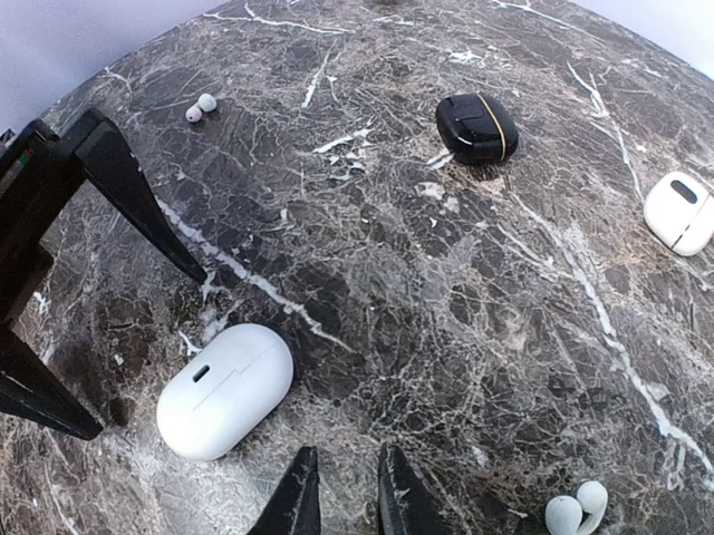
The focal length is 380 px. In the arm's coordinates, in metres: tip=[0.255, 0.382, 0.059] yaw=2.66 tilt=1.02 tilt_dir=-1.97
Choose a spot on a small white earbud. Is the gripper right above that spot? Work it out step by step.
Small white earbud: at (206, 100)
Going straight down, the gripper lands at: (365, 469)
Offset right in the image ≈ -0.120 m
Offset up in the image ≈ 0.255 m
Image right, in the arm's axes = (cos(yaw), sin(yaw)) = (cos(2.66), sin(2.66)) = (-0.886, 0.463)
Image up, in the arm's axes = (-sin(yaw), cos(yaw)) = (-0.463, -0.886)
Move = offset right × image right + offset up × image up = -0.120 × (-0.886, 0.463) + 0.255 × (-0.463, -0.886) = (-0.012, -0.281) m
Goal = tip + move = (0.255, 0.382) + (-0.012, -0.281) = (0.243, 0.101) m
Length of the move = √((-0.012)² + (-0.281)²) = 0.281 m
Lined up (within 0.02 m)? 0.281 ≥ 0.02, so no
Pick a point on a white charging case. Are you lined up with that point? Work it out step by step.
White charging case: at (224, 392)
Going straight down, the gripper lands at: (365, 469)
Offset right in the image ≈ -0.051 m
Offset up in the image ≈ 0.026 m
Image right, in the arm's axes = (cos(yaw), sin(yaw)) = (cos(2.66), sin(2.66)) = (-0.886, 0.463)
Image up, in the arm's axes = (-sin(yaw), cos(yaw)) = (-0.463, -0.886)
Move = offset right × image right + offset up × image up = -0.051 × (-0.886, 0.463) + 0.026 × (-0.463, -0.886) = (0.033, -0.047) m
Goal = tip + move = (0.255, 0.382) + (0.033, -0.047) = (0.288, 0.335) m
Length of the move = √(0.033² + (-0.047)²) = 0.057 m
Lined up (within 0.02 m)? 0.057 ≥ 0.02, so no
